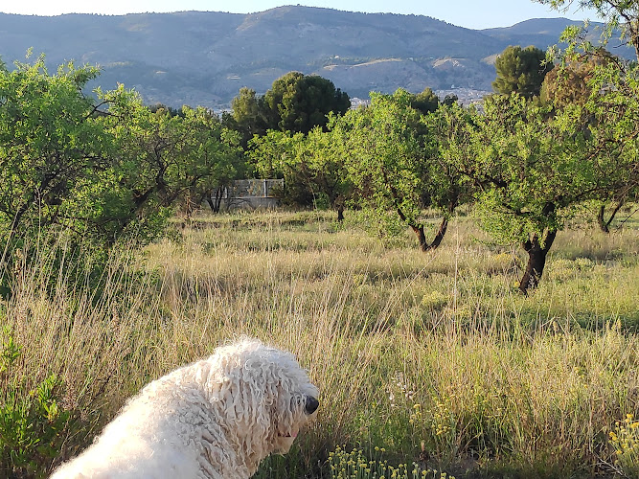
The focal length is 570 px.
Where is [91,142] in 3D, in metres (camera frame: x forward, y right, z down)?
(6.80, -2.73, -1.17)

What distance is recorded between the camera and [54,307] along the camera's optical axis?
12.1 ft

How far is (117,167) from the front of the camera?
287 inches

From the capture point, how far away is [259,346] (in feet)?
7.59

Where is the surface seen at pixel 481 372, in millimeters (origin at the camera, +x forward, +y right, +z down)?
(3943, 1124, 921)

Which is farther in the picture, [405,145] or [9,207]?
[405,145]

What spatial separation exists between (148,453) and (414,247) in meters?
12.6

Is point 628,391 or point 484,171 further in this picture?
point 484,171

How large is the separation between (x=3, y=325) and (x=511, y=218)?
751 centimetres

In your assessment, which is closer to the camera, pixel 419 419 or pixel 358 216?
pixel 419 419

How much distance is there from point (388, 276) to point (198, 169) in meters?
8.61

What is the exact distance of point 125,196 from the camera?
7859 mm

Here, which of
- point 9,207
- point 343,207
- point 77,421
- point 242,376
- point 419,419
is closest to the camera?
point 242,376

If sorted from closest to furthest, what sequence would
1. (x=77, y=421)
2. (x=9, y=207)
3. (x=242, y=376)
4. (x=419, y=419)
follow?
(x=242, y=376)
(x=77, y=421)
(x=419, y=419)
(x=9, y=207)

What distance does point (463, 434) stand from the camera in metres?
3.61

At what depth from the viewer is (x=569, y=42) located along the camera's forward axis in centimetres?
768

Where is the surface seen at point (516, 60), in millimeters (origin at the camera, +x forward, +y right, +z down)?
(39594, 13758, -12455)

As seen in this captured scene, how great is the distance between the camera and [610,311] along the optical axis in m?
7.09

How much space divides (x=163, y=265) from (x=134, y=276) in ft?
5.95

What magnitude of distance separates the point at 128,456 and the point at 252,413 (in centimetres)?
50

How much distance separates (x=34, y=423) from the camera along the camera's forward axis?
8.77 ft

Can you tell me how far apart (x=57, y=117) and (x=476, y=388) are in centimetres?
545

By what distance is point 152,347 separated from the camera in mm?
4188
